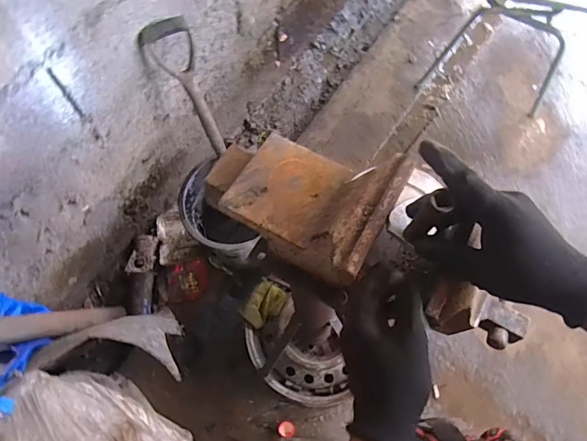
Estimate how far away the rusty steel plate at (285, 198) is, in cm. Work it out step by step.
Opposite edges: (234, 180), (322, 228)
True size across the view ≈ 11.4 cm
Apparent size = √((322 − 234)² + (228 − 180)²) = 100 px
Focal length ≈ 430 px
Distance = focal length × true size / apparent size = 430 × 11.4 / 100 = 49.0 cm
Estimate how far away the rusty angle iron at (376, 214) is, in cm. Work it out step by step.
Opposite edges: (410, 156), (342, 283)
True size across the view ≈ 14.9 cm
Apparent size = √((410 − 342)² + (283 − 156)²) = 144 px
Distance = focal length × true size / apparent size = 430 × 14.9 / 144 = 44.5 cm
